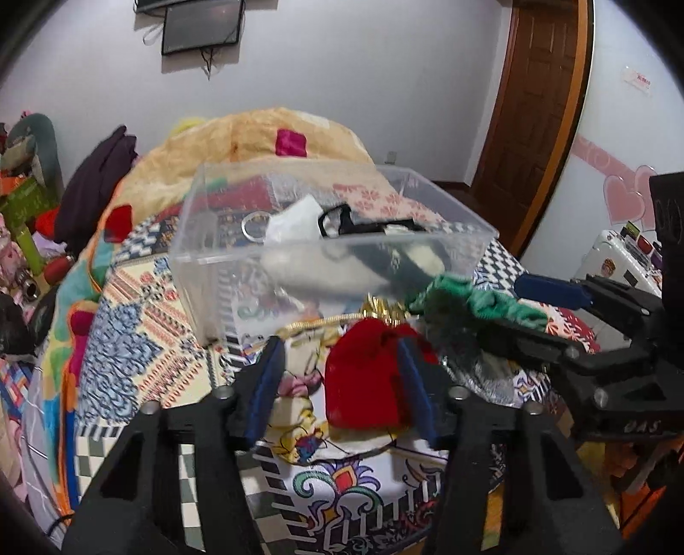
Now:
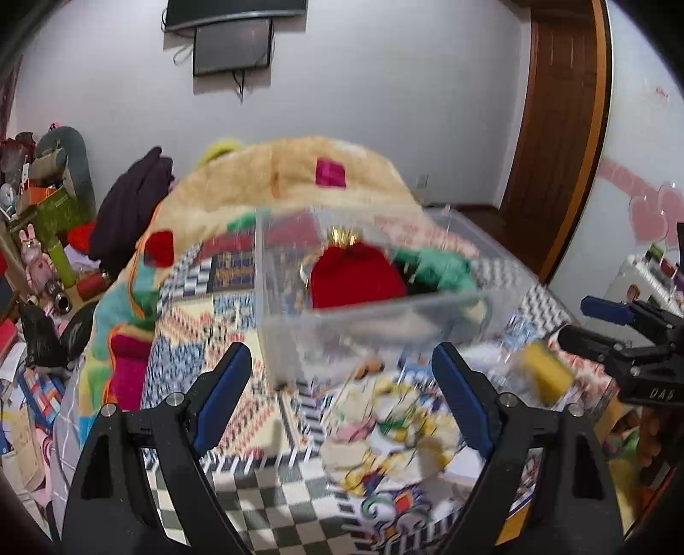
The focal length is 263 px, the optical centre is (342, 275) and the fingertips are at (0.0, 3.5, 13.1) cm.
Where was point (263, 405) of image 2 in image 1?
[191, 362]
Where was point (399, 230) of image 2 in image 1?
[359, 196]
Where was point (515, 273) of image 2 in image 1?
[475, 226]
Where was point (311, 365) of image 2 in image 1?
[245, 320]
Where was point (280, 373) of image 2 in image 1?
[209, 328]
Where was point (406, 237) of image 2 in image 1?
[366, 202]
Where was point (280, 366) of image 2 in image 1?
[207, 320]
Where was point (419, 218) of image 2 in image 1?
[380, 185]
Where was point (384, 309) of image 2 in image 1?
[317, 248]
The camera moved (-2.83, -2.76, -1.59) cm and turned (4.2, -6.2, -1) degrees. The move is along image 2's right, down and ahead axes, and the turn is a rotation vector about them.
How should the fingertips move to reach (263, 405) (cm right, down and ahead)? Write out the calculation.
Match in image 1: (191, 362)
Lens distortion: too large to triangulate
Depth by eye ≈ 17.2 cm
Right of the camera ≈ -5.8 cm
Down from the camera ≈ 9.6 cm
Offset = (right, down, depth) − fingertips = (-5.8, 9.6, 17.2) − (0.0, 3.5, 13.1) = (-5.8, 6.1, 4.1) cm
Between the fingers? no
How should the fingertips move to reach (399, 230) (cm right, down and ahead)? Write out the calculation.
Match in image 1: (359, 196)
Lens distortion: too large to triangulate
Depth by eye ≈ 32.5 cm
Right of the camera ≈ 7.3 cm
Down from the camera ≈ -5.7 cm
Offset = (right, down, depth) − fingertips = (7.3, -5.7, 32.5) − (0.0, 3.5, 13.1) = (7.3, -9.2, 19.4) cm
Between the fingers? no
